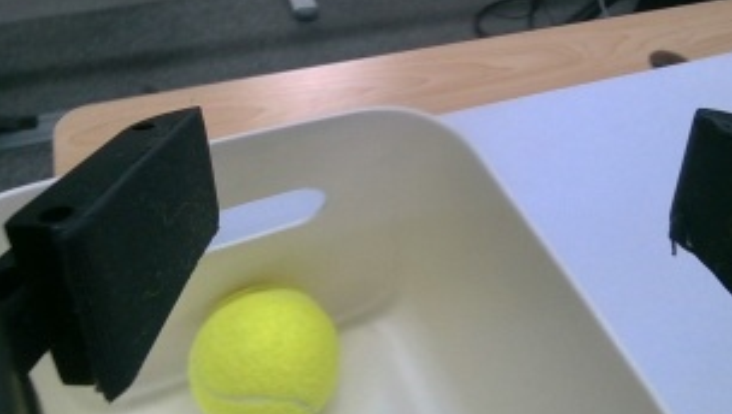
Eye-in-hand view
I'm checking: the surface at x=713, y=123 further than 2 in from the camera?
yes
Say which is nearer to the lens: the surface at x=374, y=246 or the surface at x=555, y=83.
surface at x=374, y=246
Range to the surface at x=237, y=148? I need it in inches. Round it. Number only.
7
